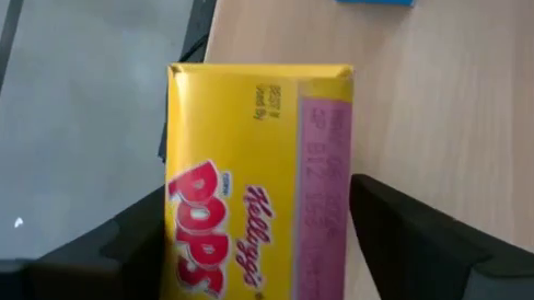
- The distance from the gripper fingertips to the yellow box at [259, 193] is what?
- 4.3 centimetres.
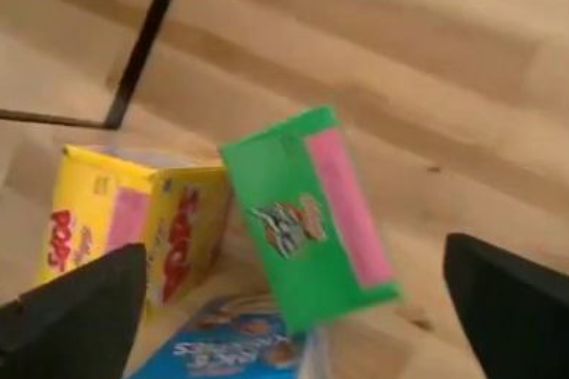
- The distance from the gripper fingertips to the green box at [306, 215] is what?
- 5.5 centimetres.
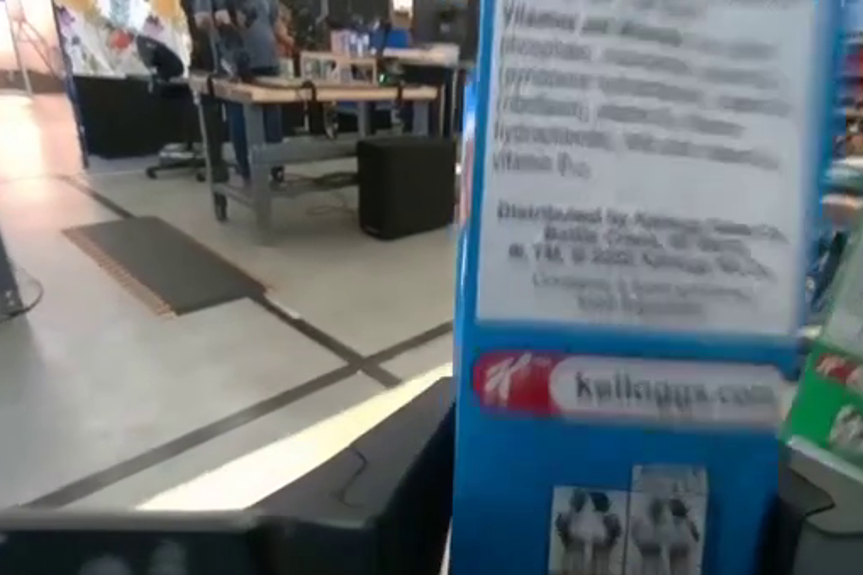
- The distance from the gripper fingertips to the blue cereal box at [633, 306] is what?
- 5.1 centimetres.
